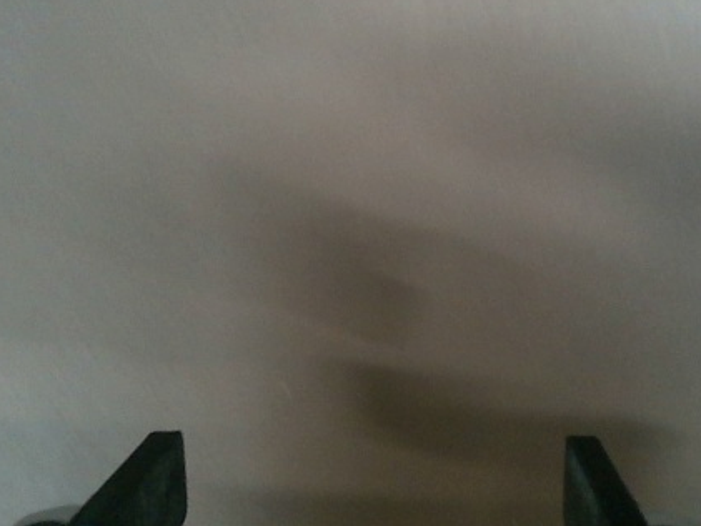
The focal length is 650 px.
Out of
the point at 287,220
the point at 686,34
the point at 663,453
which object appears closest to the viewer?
the point at 686,34

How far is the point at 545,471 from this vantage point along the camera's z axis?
0.214 metres

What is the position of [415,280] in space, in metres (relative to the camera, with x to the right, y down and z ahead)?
(0.019, 0.005, 0.184)

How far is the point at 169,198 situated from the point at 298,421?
8.4cm

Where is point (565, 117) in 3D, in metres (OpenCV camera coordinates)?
(0.054, -0.037, 0.157)

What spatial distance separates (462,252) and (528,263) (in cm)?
1.9

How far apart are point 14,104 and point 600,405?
0.617ft

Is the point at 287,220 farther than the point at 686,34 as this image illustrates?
Yes

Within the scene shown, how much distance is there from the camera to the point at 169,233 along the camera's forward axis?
0.186 m

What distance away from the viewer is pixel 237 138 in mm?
170

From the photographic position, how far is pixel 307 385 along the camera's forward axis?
0.207 metres

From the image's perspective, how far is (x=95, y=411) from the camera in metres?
0.222

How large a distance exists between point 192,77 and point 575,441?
0.127 m

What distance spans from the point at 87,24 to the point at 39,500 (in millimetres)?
172

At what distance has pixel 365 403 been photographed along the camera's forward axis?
20.8 centimetres

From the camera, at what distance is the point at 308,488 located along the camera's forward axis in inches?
9.02

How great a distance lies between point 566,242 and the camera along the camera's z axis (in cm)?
17.3

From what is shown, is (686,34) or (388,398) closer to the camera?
(686,34)

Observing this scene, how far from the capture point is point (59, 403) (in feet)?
0.729

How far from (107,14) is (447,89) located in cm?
8.4

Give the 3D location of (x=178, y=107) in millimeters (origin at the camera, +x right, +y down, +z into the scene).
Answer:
(-44, -40, 168)

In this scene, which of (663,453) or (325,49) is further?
(663,453)

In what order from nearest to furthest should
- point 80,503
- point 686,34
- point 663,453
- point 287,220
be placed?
point 686,34 < point 287,220 < point 663,453 < point 80,503
